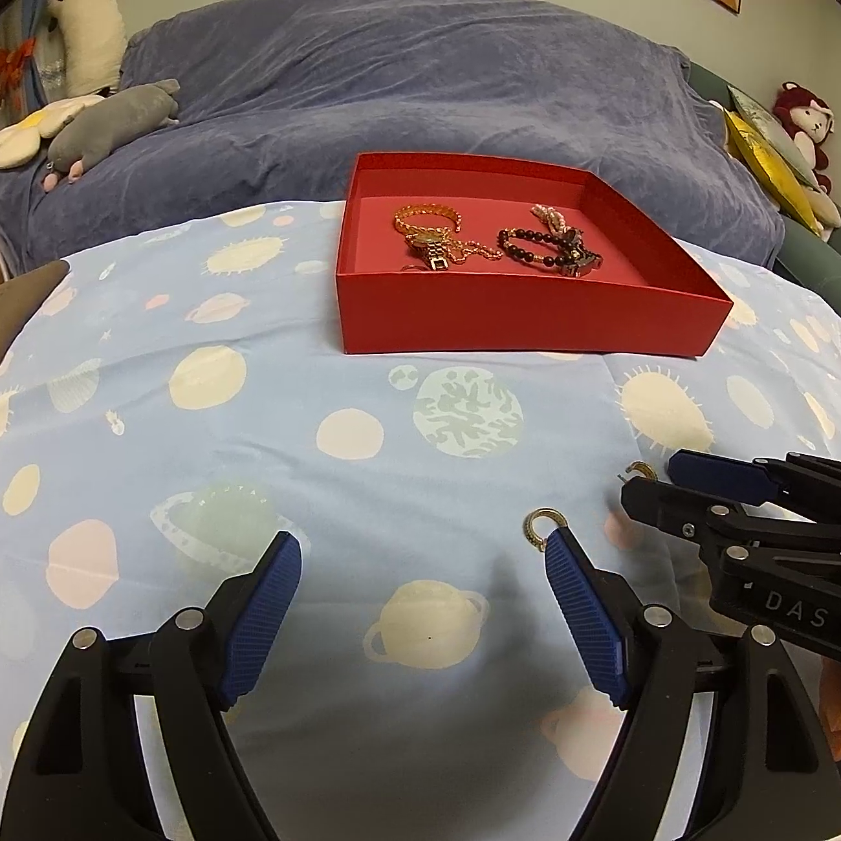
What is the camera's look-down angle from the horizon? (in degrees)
52
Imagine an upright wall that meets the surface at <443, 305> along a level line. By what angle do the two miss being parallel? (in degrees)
2
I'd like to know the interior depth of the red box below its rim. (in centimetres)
5
